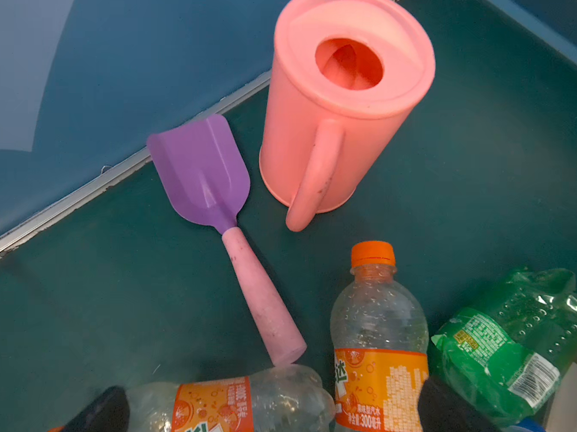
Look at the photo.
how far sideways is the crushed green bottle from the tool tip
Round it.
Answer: 17 centimeters to the right
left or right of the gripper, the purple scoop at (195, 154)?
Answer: left
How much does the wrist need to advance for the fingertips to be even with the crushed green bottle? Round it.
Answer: 8 centimeters
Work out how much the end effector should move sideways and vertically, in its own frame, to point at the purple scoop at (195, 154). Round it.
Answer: 6 centimeters to the left, 3 centimeters up
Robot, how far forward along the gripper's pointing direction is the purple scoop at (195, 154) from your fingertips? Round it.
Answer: 19 centimeters
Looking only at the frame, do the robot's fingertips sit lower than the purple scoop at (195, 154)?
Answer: yes
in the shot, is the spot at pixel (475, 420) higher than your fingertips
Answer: no
